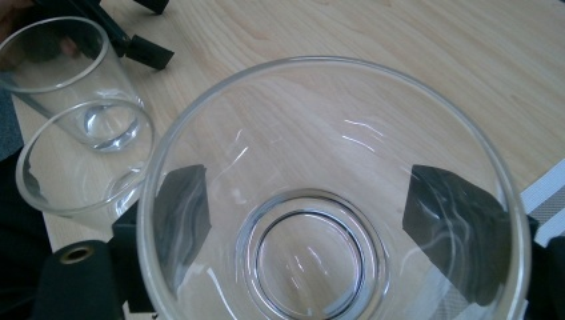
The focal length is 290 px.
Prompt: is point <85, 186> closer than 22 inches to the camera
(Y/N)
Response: Y.

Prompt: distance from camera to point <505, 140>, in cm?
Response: Around 26.0 centimetres.

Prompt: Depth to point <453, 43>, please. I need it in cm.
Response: Around 32.4 centimetres.

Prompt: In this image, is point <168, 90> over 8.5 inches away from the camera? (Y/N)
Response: Y.

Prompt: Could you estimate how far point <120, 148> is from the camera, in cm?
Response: Around 25.5 centimetres.

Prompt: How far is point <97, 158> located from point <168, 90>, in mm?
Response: Around 92 millimetres.

